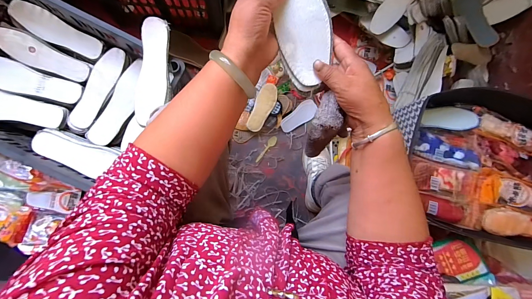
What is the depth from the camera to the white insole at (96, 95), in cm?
61.6
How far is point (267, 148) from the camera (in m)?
0.83
